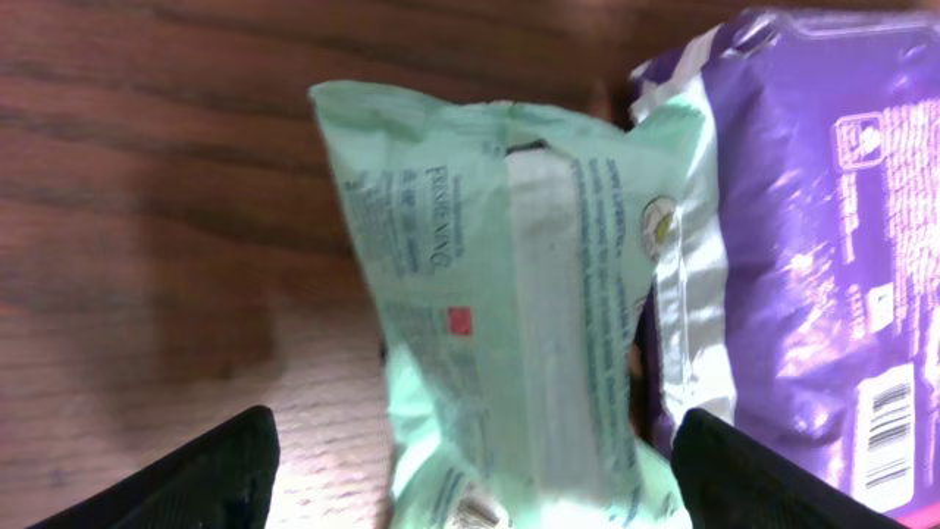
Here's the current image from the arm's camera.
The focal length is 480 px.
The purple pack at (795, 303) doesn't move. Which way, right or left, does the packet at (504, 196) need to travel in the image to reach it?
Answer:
Right
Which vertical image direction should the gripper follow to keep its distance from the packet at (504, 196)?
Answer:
Down
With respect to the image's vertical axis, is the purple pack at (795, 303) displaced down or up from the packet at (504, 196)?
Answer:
Down
